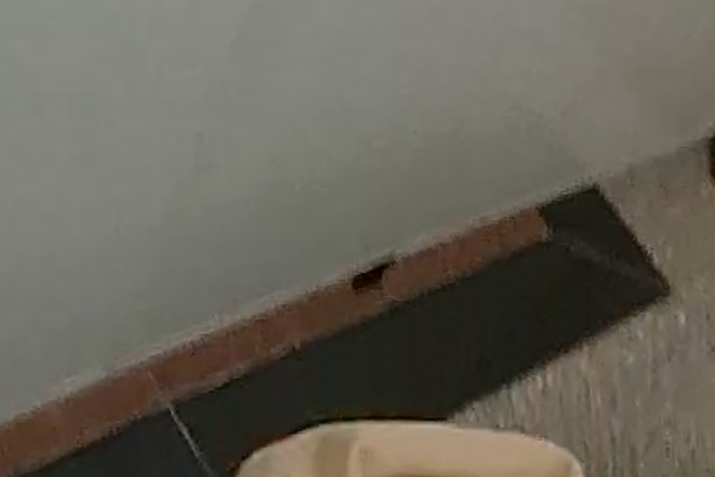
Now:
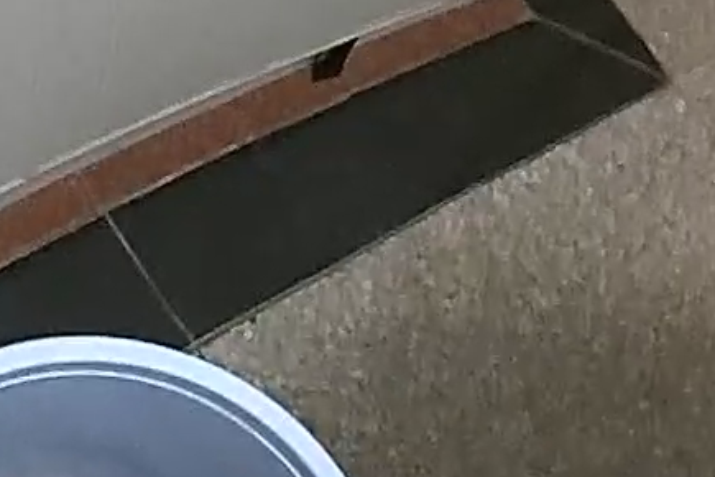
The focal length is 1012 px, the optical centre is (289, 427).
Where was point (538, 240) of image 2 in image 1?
[552, 440]
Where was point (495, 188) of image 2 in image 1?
[514, 392]
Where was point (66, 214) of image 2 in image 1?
[135, 402]
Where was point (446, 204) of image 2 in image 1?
[470, 407]
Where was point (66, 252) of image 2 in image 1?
[132, 438]
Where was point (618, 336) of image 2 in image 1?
out of view
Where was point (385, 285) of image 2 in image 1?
out of view
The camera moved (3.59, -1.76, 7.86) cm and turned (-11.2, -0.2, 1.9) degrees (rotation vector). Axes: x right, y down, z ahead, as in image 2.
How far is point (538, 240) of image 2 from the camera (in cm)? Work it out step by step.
In image 1: (552, 440)
Lens distortion: too large to triangulate
Depth by eye ~ 82.7 cm
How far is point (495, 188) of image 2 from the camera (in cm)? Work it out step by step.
In image 1: (514, 392)
Lens distortion: too large to triangulate
Depth by eye ~ 82.6 cm
